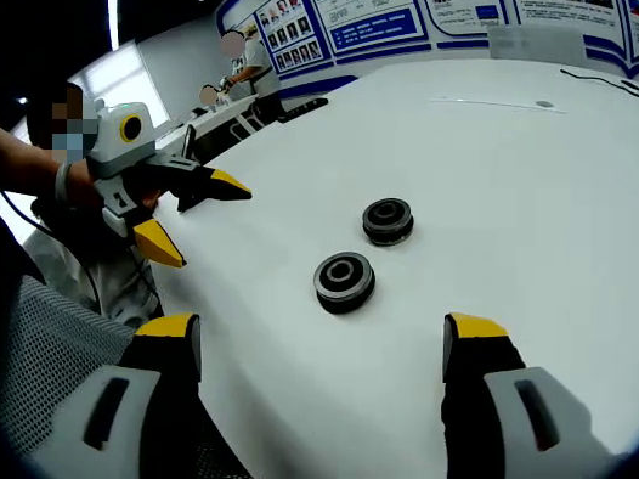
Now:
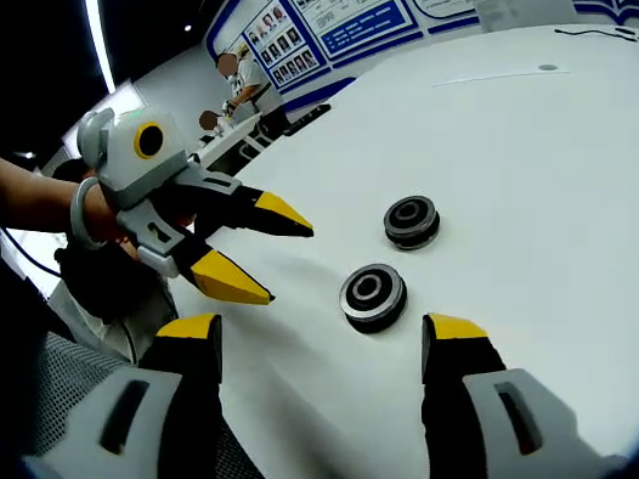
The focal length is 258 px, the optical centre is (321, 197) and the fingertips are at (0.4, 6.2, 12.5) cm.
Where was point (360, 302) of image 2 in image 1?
[332, 283]
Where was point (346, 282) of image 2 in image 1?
[321, 265]
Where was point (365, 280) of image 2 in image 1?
[338, 264]
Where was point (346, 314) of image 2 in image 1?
[318, 292]
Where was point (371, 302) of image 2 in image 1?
[342, 284]
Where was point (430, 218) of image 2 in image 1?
[405, 219]
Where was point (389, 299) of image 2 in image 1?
[359, 285]
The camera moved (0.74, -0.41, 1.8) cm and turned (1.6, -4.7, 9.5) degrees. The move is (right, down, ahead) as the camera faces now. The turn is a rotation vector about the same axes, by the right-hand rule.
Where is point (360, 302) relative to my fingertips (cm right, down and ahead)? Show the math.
Same point in image 1: (332, 283)
Lens distortion: too large to triangulate
Depth ≈ 14.5 cm
Right of the camera ≈ 2.3 cm
Down from the camera ≈ 6.3 cm
From the fingertips = (right, down, depth) - fingertips = (2.3, 6.3, 14.5) - (0.4, 6.2, 12.5) = (1.9, 0.1, 2.0) cm
Would the fingertips close on that exact spot? no
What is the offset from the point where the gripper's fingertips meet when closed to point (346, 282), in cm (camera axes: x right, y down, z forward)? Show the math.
Same point in image 1: (321, 265)
Lens distortion: too large to triangulate
Depth ≈ 16.6 cm
Right of the camera ≈ 1.7 cm
Down from the camera ≈ 5.7 cm
From the fingertips = (right, down, depth) - fingertips = (1.7, 5.7, 16.6) - (0.4, 6.2, 12.5) = (1.3, -0.5, 4.1) cm
Would the fingertips close on that exact spot? no
